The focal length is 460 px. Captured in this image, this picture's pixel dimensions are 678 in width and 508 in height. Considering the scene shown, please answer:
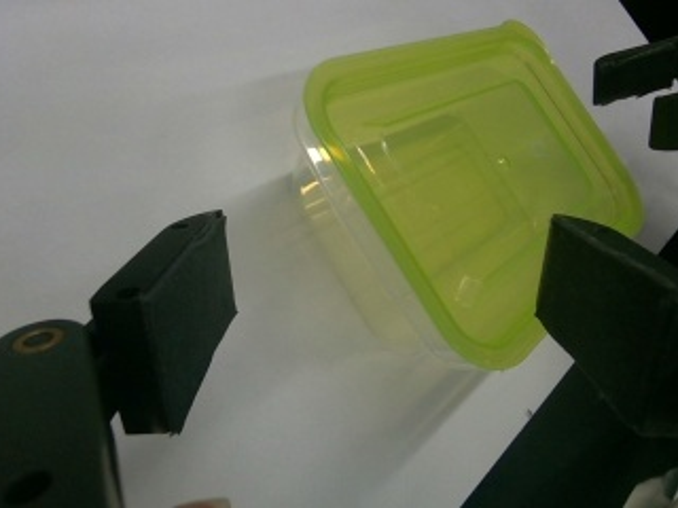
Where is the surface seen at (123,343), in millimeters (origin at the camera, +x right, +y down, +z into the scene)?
(-34, 14, 74)

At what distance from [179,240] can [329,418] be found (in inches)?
3.61

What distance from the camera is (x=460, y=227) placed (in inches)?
8.49

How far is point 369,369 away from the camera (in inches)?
6.68

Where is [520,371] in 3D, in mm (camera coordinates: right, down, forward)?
(81, 53, 203)

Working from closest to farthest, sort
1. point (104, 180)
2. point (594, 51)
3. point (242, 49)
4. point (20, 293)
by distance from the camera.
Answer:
point (20, 293) < point (104, 180) < point (242, 49) < point (594, 51)

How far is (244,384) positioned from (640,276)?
0.376 ft

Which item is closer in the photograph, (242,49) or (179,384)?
(179,384)

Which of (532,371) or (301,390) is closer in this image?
(301,390)

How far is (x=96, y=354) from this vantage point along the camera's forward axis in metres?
0.075

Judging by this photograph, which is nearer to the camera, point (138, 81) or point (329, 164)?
point (329, 164)

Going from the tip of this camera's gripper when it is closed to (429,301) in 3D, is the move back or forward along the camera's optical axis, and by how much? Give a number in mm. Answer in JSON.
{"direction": "forward", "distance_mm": 23}

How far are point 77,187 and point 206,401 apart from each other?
0.255 ft

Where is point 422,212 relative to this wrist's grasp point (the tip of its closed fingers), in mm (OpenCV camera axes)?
(29, -14, 100)

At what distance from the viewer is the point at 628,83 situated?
0.233 metres

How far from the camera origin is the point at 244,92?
19.0cm

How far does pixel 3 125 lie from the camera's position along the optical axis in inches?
5.61

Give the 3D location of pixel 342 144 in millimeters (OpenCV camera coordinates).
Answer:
(1, -33, 138)

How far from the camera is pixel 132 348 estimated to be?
74mm

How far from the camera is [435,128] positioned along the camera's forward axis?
23.1 cm

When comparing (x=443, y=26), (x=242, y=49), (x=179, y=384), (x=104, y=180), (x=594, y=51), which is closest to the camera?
(x=179, y=384)

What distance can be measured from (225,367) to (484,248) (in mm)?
132

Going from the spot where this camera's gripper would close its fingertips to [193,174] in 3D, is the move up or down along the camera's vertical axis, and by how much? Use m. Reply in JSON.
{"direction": "up", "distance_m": 0.024}

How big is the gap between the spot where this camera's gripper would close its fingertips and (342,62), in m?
0.072

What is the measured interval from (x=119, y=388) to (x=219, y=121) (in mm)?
126

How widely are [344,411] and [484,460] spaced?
0.208 feet

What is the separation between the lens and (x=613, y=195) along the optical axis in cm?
20.8
